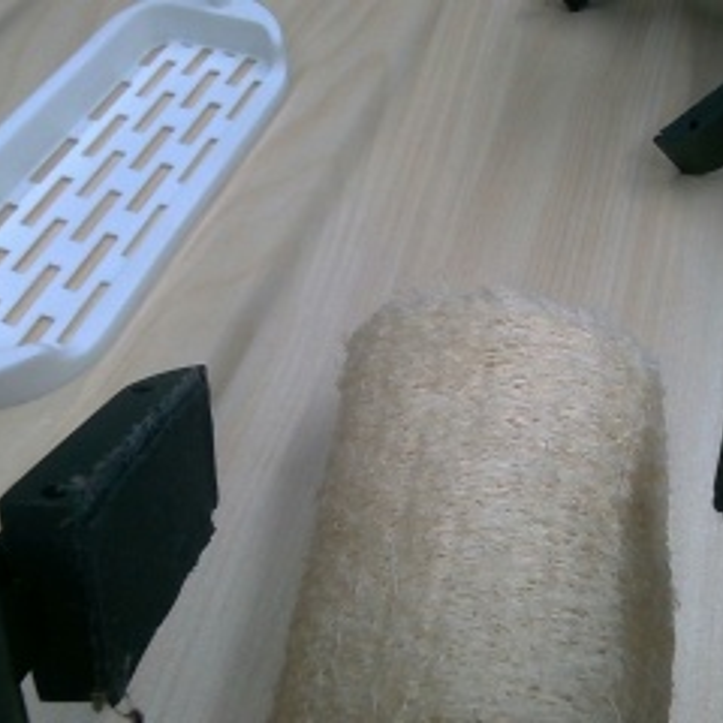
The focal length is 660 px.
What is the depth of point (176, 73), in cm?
23.5
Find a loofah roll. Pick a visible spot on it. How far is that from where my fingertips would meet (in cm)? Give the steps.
Where the fingertips would meet: at (465, 405), depth ≈ 11.4 cm
Loofah roll: at (483, 610), depth ≈ 8.7 cm
Ahead = object depth - fingertip depth = 8.7 - 11.4 = -2.7 cm
Right of the fingertips ≈ 0.0 cm
Down from the fingertips ≈ 2.6 cm
Distance = √(ahead² + right² + down²) = √((-2.7)² + 0.0² + 2.6²) = 3.7 cm
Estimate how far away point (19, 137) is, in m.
0.20
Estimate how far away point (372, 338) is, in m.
0.12
